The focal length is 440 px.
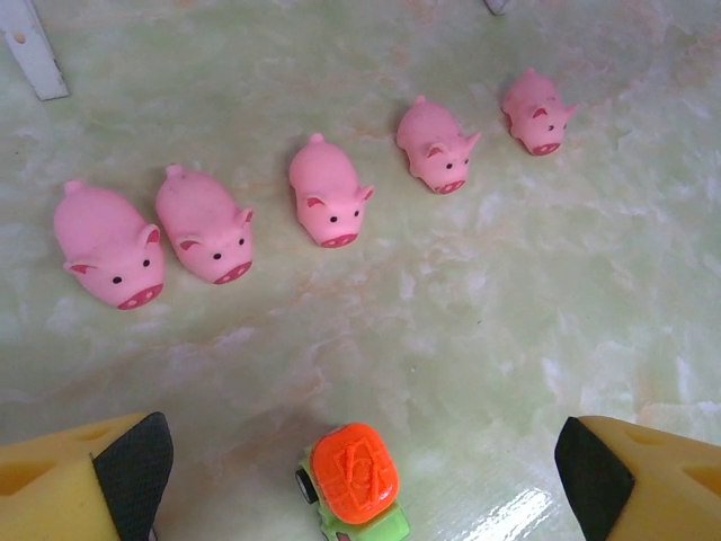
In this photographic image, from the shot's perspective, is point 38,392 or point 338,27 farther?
point 338,27

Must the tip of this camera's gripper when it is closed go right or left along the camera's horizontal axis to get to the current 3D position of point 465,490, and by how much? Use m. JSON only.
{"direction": "right", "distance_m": 0.044}

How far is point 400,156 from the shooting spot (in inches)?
9.47

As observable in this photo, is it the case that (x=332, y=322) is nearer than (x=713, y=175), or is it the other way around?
(x=332, y=322)

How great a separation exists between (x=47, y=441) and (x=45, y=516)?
16mm

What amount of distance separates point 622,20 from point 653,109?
88 mm

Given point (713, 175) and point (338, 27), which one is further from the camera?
point (713, 175)

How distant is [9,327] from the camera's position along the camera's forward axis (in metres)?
0.161

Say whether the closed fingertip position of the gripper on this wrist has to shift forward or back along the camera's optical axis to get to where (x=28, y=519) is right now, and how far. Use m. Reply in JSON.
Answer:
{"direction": "back", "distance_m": 0.035}

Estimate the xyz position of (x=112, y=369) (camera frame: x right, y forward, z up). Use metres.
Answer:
(-0.094, 0.166, -0.037)

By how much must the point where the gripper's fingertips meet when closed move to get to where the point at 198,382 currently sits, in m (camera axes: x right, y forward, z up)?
(-0.065, 0.078, -0.014)

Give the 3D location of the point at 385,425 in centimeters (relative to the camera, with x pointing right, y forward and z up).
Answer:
(1.1, 18.8, -6.6)

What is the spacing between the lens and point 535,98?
253 millimetres

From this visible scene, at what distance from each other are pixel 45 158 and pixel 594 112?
1.059 feet

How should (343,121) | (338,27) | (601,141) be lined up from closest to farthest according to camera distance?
1. (343,121)
2. (338,27)
3. (601,141)

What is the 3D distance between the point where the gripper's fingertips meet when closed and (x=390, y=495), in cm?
6.8

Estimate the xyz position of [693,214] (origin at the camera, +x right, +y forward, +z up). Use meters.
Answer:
(0.224, 0.294, 0.037)

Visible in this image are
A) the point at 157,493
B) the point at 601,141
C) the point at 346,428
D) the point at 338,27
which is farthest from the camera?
the point at 601,141

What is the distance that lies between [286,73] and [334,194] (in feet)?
0.303

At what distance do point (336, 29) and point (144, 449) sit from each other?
0.249 metres

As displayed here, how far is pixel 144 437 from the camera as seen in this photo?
0.291ft

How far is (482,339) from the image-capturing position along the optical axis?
0.708 feet

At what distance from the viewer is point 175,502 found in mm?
157

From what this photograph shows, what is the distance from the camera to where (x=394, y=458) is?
18.4 centimetres

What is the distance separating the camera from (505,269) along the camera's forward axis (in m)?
0.234

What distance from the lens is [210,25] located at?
0.235 meters
